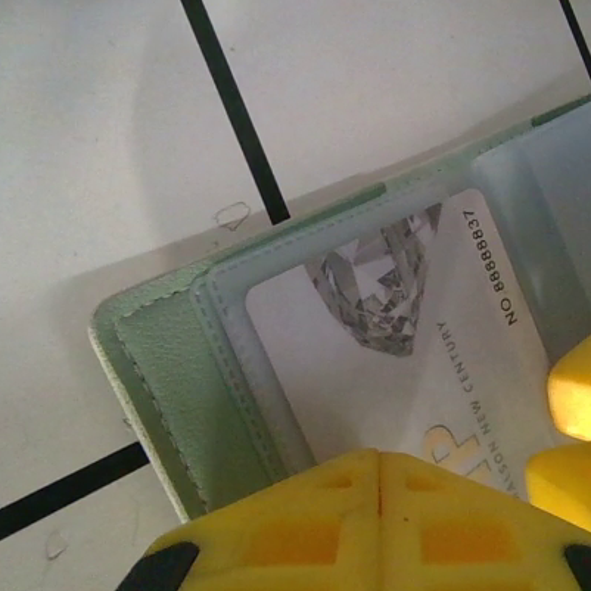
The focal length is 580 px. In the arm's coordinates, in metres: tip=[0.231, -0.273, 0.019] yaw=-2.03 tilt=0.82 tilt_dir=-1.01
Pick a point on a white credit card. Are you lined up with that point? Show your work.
White credit card: pixel (339, 373)
Going straight down, the gripper lands at: (340, 475)
Offset right in the picture ≈ -0.004 m
Offset up in the picture ≈ 0.018 m
Picture right, in the arm's axes = (cos(yaw), sin(yaw)) = (cos(-2.03), sin(-2.03)) = (-0.443, -0.896)
Picture up, in the arm's axes = (-sin(yaw), cos(yaw)) = (0.896, -0.443)
Move = offset right × picture right + offset up × picture up = -0.004 × (-0.443, -0.896) + 0.018 × (0.896, -0.443) = (0.018, -0.004) m
Target = tip + move = (0.231, -0.273) + (0.018, -0.004) = (0.249, -0.277) m
Distance to move = √(0.018² + (-0.004)²) = 0.018 m
Lined up (within 0.02 m)? 0.018 < 0.02, so yes
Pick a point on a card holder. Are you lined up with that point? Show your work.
Card holder: pixel (162, 358)
Going straight down, the gripper lands at: (340, 475)
Offset right in the picture ≈ -0.033 m
Offset up in the picture ≈ 0.019 m
Picture right, in the arm's axes = (cos(yaw), sin(yaw)) = (cos(-2.03), sin(-2.03)) = (-0.443, -0.896)
Picture up, in the arm's axes = (-sin(yaw), cos(yaw)) = (0.896, -0.443)
Move = offset right × picture right + offset up × picture up = -0.033 × (-0.443, -0.896) + 0.019 × (0.896, -0.443) = (0.032, 0.021) m
Target = tip + move = (0.231, -0.273) + (0.032, 0.021) = (0.263, -0.252) m
Distance to move = √(0.032² + 0.021²) = 0.038 m
Lined up (within 0.02 m)? 0.038 ≥ 0.02, so no
